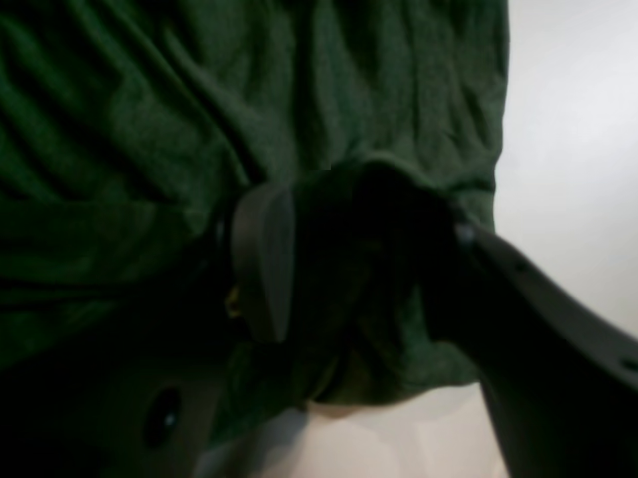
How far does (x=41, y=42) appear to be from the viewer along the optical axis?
0.171m

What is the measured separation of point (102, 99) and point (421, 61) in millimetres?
135

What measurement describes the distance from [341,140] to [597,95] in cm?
13.3

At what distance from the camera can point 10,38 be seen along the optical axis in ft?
0.557

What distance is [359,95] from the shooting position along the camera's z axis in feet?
0.507

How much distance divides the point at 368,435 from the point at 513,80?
18.4 cm

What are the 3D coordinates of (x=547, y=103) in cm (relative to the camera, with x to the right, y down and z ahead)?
(11.3, -6.7, 16.9)

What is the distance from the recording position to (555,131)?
16.8 cm

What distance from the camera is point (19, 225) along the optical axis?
0.507 feet

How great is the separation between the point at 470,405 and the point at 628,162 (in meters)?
0.140

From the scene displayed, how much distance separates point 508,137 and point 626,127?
5.9 centimetres

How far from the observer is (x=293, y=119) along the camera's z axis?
157 mm

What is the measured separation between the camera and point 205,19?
163 millimetres

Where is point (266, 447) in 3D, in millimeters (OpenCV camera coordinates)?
(-23, 94, 166)

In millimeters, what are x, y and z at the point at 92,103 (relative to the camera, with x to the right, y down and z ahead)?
(-94, -57, 161)

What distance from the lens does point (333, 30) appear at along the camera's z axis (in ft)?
0.518

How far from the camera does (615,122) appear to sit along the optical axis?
16.6 centimetres

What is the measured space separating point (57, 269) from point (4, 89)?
0.270ft
